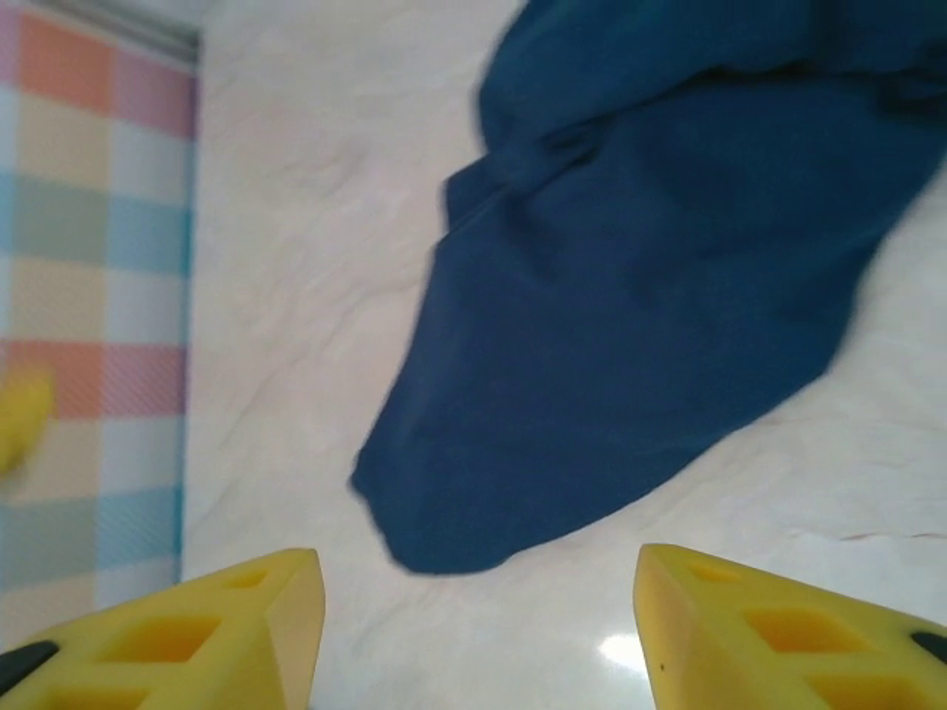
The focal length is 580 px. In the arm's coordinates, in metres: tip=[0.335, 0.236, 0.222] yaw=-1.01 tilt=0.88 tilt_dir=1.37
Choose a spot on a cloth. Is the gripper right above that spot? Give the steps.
Cloth: at (696, 176)
Going straight down, the gripper lands at: (795, 471)
Offset right in the picture ≈ -0.015 m
Offset up in the picture ≈ 0.118 m
Picture right, in the arm's axes = (cos(yaw), sin(yaw)) = (cos(-1.01), sin(-1.01)) = (0.532, -0.847)
Picture up, in the arm's axes = (-sin(yaw), cos(yaw)) = (0.847, 0.532)
Move = offset right * picture right + offset up * picture up = -0.015 * (0.532, -0.847) + 0.118 * (0.847, 0.532) = (0.092, 0.075) m
Target = tip + move = (0.335, 0.236) + (0.092, 0.075) = (0.427, 0.311) m
Length of the move = sqrt(0.092^2 + 0.075^2) = 0.119 m
Lined up (within 0.02 m)? 0.119 >= 0.02, so no
